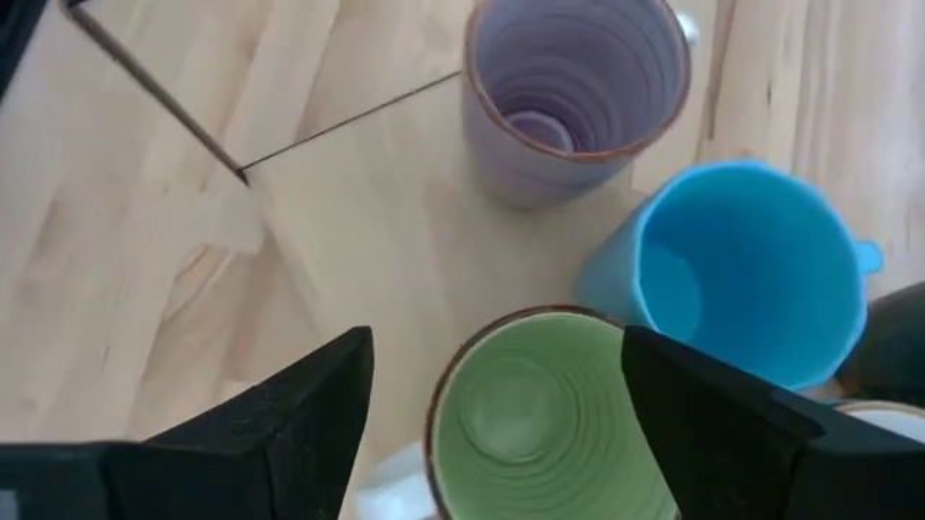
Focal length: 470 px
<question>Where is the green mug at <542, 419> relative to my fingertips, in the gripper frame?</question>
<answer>1.3 inches right / 4.3 inches down / 4.3 inches forward</answer>
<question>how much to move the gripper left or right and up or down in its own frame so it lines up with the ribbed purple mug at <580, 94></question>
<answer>2.1 inches right / 2.1 inches up</answer>
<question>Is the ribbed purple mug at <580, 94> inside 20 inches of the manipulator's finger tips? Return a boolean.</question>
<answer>True</answer>
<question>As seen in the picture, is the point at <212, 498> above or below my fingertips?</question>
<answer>Below</answer>
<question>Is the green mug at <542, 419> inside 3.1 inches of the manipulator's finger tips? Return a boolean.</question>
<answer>False</answer>
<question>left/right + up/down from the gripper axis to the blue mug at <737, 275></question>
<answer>4.9 inches right / 1.2 inches down</answer>
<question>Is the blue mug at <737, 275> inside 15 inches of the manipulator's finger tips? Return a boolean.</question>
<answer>True</answer>
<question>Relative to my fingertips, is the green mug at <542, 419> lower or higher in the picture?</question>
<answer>Lower</answer>
